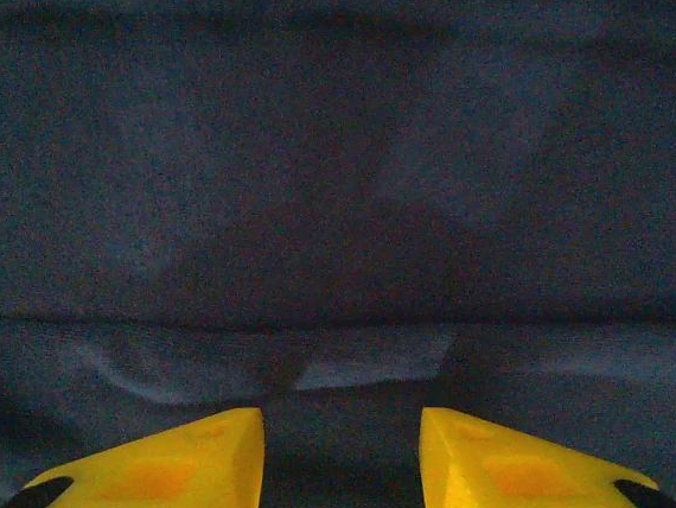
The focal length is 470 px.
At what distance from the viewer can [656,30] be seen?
7.7cm

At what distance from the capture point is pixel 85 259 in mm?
97

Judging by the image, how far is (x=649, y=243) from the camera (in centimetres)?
8.7

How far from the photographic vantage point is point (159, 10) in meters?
0.081

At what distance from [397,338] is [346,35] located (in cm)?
5.9

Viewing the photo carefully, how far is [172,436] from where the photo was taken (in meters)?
0.076

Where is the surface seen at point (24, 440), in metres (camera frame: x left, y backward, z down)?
(0.076, -0.110, 0.045)

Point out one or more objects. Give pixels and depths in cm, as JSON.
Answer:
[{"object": "navy garment", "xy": [329, 188], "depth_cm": 8.8}]

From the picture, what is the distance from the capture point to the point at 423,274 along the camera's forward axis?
9.2 centimetres

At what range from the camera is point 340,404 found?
102mm

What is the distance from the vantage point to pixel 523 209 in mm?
87

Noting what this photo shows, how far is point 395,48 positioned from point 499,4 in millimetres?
18

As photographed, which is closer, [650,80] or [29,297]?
[650,80]

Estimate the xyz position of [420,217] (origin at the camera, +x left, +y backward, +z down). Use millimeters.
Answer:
(-16, -89, -7)

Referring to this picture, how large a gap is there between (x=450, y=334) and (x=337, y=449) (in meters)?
0.038

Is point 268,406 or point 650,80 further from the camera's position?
point 268,406

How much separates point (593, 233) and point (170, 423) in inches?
3.91

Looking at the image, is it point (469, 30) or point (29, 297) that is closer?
point (469, 30)
